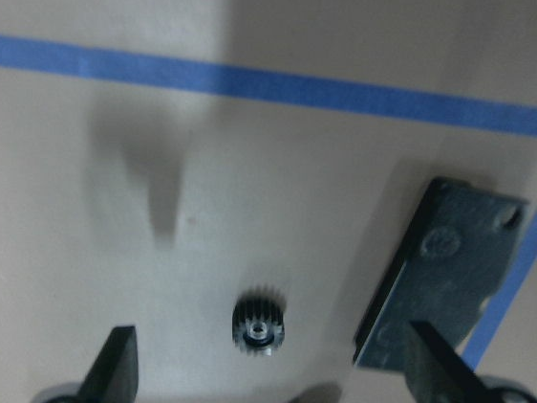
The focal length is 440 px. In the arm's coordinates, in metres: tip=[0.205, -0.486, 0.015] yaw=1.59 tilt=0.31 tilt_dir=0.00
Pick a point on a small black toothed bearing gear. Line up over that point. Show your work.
Small black toothed bearing gear: pixel (257, 328)
Spot straight below the gripper: (264, 289)
Gap right in the picture: about -0.003 m
Gap up in the picture: about -0.016 m
Picture right, in the arm's axes = (cos(yaw), sin(yaw)) = (cos(1.59), sin(1.59)) = (-0.019, 1.000)
Picture up, in the arm's axes = (-sin(yaw), cos(yaw)) = (-1.000, -0.019)
Move = gap right * picture right + gap up * picture up = -0.003 * (-0.019, 1.000) + (-0.016) * (-1.000, -0.019) = (0.016, -0.003) m
Goal = tip + move = (0.205, -0.486) + (0.016, -0.003) = (0.221, -0.489) m
Length of the move = sqrt(0.016^2 + (-0.003)^2) = 0.016 m
Lined up before the move (within 0.02 m)? 0.016 < 0.02, so yes
